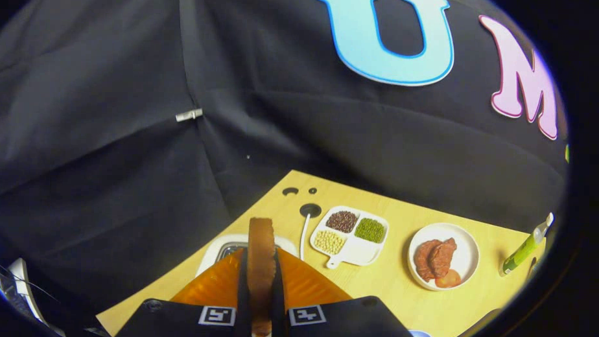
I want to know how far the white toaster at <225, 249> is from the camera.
25.0 cm

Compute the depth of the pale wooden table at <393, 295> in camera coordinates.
30.6 cm

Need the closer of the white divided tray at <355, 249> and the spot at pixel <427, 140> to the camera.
the white divided tray at <355, 249>

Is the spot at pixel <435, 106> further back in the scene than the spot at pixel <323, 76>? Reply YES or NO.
NO

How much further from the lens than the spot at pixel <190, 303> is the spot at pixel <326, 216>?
42.8 cm

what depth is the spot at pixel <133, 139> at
51.5 cm

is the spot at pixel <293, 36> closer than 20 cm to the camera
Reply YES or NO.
NO

